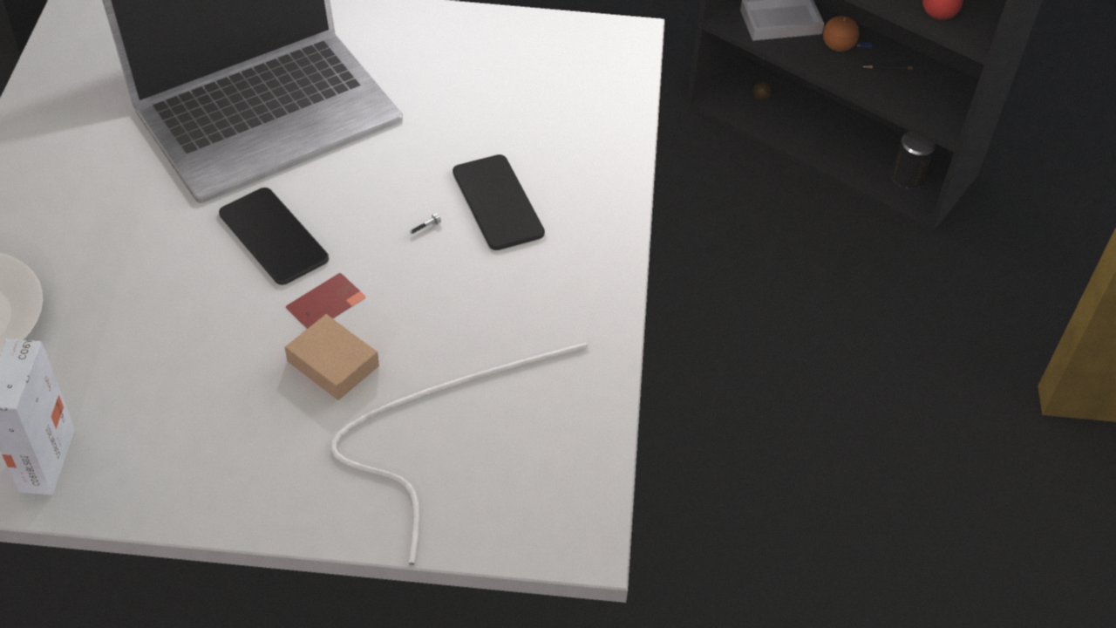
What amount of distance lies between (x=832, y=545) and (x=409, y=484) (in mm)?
1231

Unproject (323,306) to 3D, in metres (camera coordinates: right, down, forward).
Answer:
(-0.290, -0.009, 1.809)

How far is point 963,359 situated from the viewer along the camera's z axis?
293.8cm

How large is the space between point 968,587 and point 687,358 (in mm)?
691

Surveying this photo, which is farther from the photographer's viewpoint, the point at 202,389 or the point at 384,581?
the point at 384,581

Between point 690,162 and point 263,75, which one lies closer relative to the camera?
point 263,75

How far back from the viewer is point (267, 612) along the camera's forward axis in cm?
252.5

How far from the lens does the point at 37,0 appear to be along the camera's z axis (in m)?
3.250

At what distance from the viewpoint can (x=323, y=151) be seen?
1.973 m

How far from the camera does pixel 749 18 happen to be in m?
3.164

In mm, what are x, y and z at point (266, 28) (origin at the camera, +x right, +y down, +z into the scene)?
(-409, -401, 2048)

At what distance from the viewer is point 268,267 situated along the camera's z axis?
6.024 feet

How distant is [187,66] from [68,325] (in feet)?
1.427

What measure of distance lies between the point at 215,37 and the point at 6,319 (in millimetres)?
496

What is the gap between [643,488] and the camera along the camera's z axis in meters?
2.716

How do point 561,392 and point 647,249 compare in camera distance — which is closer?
point 561,392

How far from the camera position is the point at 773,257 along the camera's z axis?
309.3cm
